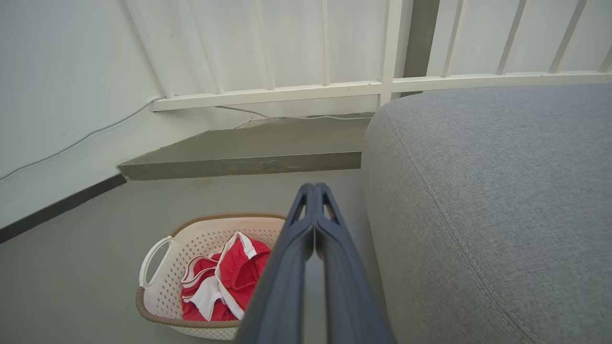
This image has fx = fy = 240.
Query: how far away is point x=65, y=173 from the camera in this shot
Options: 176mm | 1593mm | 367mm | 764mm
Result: 764mm
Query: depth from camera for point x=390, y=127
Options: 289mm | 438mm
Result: 438mm
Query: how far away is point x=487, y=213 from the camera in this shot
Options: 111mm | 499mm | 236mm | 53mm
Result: 236mm
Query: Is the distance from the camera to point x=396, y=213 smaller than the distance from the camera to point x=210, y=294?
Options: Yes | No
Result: Yes
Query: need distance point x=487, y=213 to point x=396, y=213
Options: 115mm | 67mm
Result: 115mm
